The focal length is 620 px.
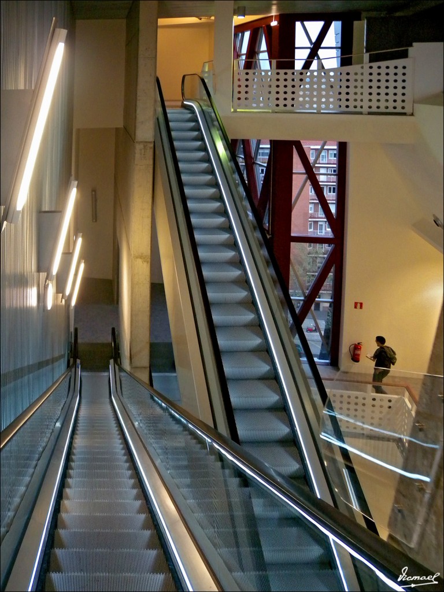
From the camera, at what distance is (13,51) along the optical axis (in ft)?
16.0

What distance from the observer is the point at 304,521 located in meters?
2.35

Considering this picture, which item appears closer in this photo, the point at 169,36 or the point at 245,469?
the point at 245,469

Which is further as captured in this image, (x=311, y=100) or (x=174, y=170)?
(x=311, y=100)

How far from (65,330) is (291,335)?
6.71m

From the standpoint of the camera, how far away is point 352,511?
4.75 meters

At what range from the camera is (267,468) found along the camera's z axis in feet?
9.50

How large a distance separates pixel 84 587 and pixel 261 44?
17584 mm

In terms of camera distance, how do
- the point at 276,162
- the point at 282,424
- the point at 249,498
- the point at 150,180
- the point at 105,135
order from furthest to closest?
the point at 105,135 → the point at 276,162 → the point at 150,180 → the point at 282,424 → the point at 249,498

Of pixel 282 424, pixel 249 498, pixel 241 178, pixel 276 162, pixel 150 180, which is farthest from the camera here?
pixel 276 162

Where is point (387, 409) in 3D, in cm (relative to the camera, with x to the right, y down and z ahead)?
(180, 123, 673)

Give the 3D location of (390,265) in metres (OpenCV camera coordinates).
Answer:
(4.06, -0.74, 14.92)

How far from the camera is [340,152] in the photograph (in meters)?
15.4

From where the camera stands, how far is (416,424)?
7.33m

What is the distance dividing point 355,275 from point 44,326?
9259mm

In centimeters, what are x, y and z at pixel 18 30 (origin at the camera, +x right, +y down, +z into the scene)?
(-168, -220, 513)

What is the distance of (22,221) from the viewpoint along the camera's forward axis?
5.28 meters

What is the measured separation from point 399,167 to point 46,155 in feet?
23.6

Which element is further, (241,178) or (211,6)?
(211,6)

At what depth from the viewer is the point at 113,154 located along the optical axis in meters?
19.6

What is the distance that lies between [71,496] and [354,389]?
3400 mm

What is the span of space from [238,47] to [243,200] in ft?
41.7

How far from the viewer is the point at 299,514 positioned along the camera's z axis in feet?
7.84
